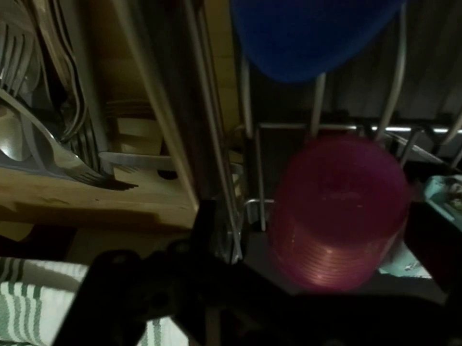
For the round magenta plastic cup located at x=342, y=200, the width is 2.3in.
